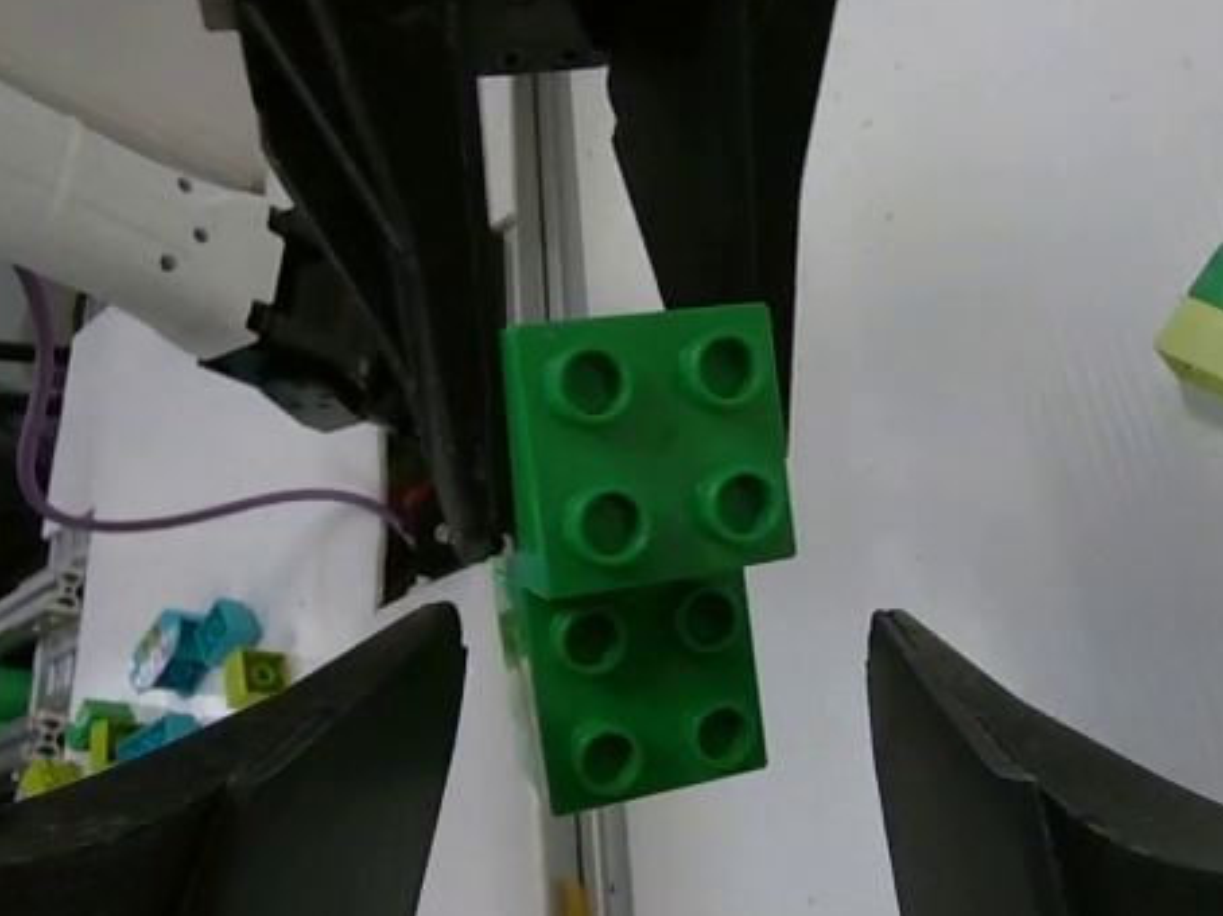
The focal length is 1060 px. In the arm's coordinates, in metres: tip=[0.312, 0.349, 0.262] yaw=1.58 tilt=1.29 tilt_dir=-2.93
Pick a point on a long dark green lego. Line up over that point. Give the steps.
Long dark green lego: pixel (645, 427)
Where the gripper would land: (660, 629)
Offset right in the image ≈ 0.019 m
Offset up in the image ≈ 0.016 m
Image right, in the arm's axes = (cos(yaw), sin(yaw)) = (cos(1.58), sin(1.58)) = (-0.009, 1.000)
Image up, in the arm's axes = (-sin(yaw), cos(yaw)) = (-1.000, -0.009)
Move = offset right * image right + offset up * image up = 0.019 * (-0.009, 1.000) + 0.016 * (-1.000, -0.009) = (-0.016, 0.019) m
Target = tip + move = (0.312, 0.349) + (-0.016, 0.019) = (0.296, 0.368) m
Length of the move = sqrt((-0.016)^2 + 0.019^2) = 0.025 m
Lined up before the move (within 0.02 m)? 0.025 >= 0.02, so no
